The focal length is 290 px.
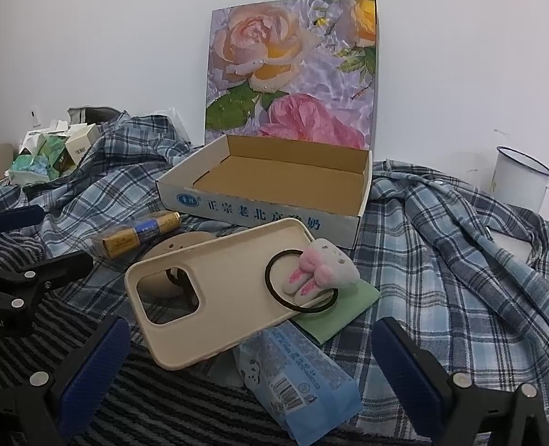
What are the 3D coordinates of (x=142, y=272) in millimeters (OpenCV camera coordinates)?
(-83, 31, 165)

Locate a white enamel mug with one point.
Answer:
(522,179)

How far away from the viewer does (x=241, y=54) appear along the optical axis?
1.419ft

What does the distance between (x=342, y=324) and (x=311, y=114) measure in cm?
33.7

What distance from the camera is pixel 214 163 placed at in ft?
1.39

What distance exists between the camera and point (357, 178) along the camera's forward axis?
1.271 feet

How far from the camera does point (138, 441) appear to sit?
0.338 feet

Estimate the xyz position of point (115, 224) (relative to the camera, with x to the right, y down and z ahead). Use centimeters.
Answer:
(-18.6, 0.0, 29.9)

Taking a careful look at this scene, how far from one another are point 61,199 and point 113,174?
0.314 feet

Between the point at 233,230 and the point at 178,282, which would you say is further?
the point at 233,230

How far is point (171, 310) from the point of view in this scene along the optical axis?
195 mm

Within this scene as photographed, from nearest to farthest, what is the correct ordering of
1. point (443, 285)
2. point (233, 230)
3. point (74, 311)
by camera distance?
point (74, 311), point (443, 285), point (233, 230)

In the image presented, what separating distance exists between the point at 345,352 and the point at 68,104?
0.96m

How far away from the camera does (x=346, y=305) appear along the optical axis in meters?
0.19

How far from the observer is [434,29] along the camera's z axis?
0.33 meters

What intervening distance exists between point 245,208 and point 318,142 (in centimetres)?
18.6

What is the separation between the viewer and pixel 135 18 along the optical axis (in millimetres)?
480
